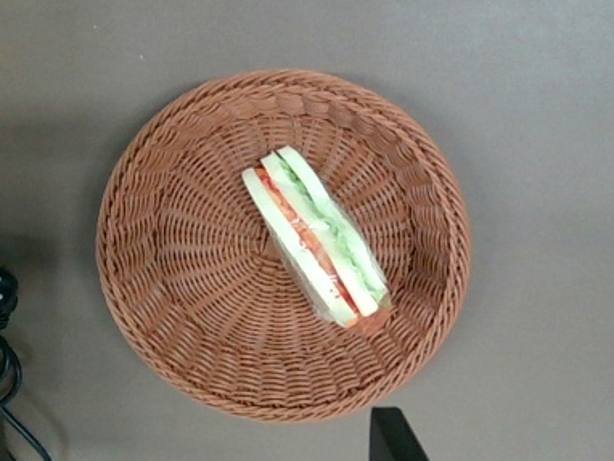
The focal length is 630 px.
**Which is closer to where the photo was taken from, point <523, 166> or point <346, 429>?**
point <523, 166>

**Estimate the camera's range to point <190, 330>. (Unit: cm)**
55.0 cm

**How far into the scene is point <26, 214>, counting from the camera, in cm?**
53.5 cm

